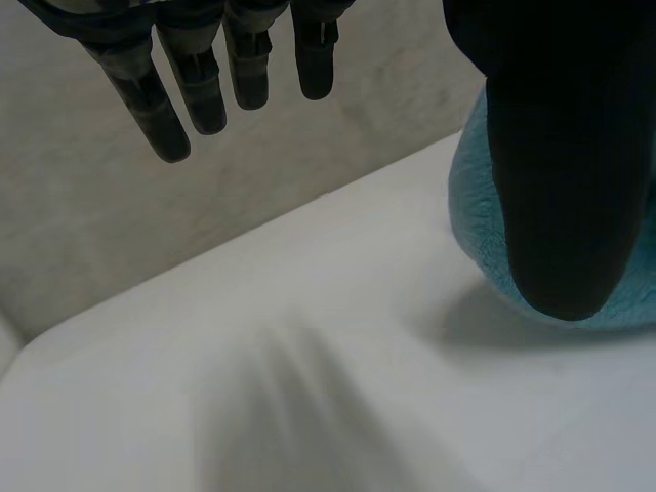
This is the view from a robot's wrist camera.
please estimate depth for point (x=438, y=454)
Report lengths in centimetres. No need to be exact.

21 centimetres

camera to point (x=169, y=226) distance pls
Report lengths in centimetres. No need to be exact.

60 centimetres

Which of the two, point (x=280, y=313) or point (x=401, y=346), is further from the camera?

Point (x=280, y=313)

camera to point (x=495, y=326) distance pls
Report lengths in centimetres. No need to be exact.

28 centimetres

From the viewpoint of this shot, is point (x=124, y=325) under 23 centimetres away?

No

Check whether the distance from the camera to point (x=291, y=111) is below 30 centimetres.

No

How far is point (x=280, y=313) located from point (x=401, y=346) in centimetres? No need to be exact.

14 centimetres

